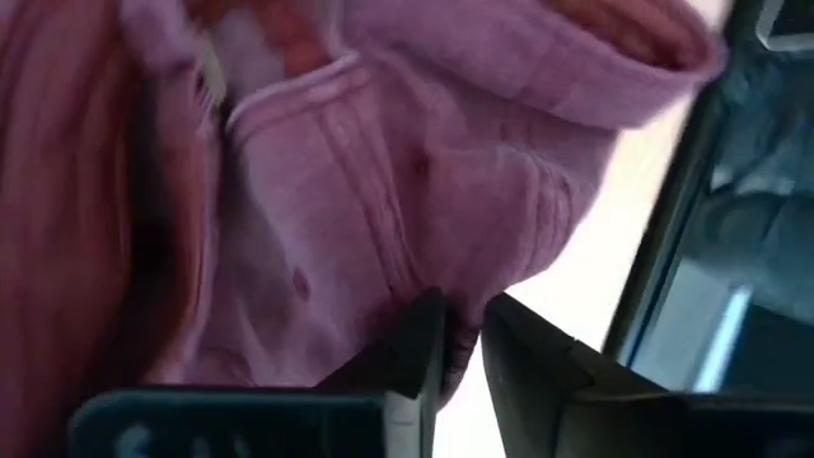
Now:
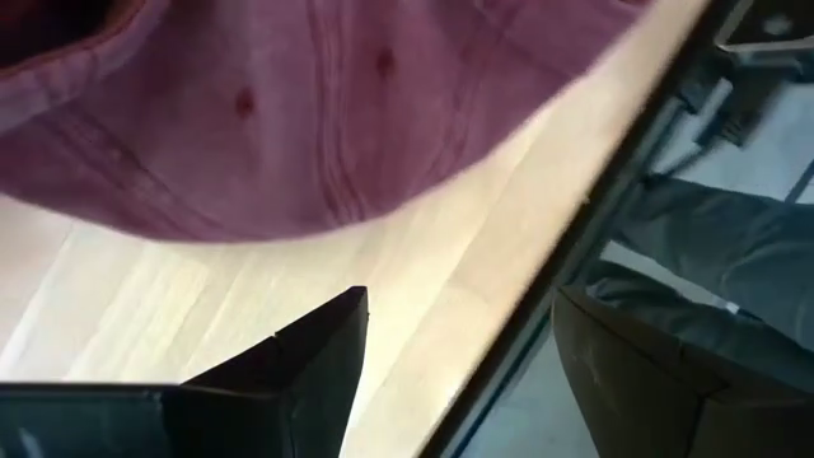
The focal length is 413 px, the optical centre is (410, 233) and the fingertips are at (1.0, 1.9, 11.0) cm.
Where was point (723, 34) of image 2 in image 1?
[763, 27]
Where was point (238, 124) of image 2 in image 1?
[304, 308]
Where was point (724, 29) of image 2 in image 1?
[763, 22]
